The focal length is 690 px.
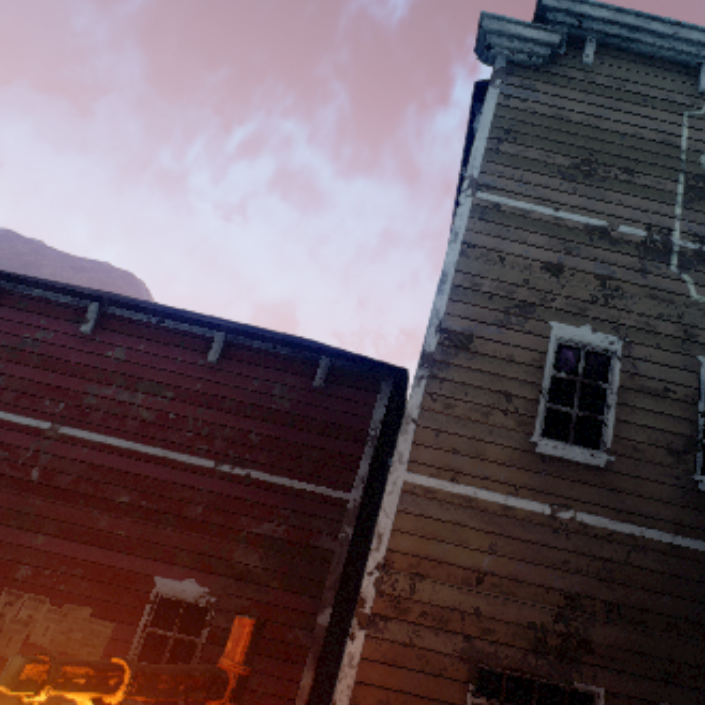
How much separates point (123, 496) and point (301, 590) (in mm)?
3031

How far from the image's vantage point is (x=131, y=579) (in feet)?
35.6

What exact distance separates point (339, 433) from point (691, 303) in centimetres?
576

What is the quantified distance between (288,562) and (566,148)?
738cm

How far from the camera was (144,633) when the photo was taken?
10644 millimetres

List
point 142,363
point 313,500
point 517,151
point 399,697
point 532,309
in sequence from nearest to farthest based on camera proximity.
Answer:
point 399,697
point 532,309
point 517,151
point 313,500
point 142,363

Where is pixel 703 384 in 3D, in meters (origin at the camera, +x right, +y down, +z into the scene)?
(4.49, 0.42, 8.24)

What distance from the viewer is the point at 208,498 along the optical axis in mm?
11157

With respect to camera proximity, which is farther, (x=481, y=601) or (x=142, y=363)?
(x=142, y=363)

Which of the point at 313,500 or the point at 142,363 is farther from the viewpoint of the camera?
the point at 142,363

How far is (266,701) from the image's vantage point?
10.2m

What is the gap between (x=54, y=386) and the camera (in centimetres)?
1190

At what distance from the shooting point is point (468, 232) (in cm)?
918

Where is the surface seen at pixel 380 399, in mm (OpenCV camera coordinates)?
(516, 738, 11473)

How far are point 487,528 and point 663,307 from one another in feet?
12.2

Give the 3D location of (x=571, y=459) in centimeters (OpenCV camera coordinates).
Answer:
(263, 127, 806)

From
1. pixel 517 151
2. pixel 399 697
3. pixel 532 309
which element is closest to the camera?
pixel 399 697

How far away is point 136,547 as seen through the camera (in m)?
11.0

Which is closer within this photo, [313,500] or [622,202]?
[622,202]

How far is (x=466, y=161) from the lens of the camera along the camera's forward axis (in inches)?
475

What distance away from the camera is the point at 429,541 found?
7.92 metres

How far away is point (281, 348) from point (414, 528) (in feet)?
15.7

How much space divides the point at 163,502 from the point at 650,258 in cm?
801
